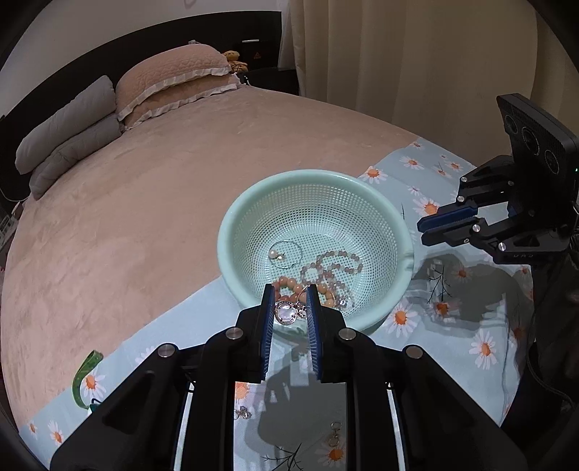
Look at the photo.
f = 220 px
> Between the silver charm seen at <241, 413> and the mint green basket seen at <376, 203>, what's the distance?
Approximately 11.2 inches
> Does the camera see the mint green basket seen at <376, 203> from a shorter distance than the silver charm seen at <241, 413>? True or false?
False
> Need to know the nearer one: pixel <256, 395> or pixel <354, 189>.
Pixel <256, 395>
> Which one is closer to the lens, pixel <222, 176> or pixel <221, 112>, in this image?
Pixel <222, 176>
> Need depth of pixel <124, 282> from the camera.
Approximately 10.3 inches
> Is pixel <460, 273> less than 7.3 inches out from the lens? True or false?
False
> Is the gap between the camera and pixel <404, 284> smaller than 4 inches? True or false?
False
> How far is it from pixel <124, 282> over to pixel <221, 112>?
Approximately 27.5 inches
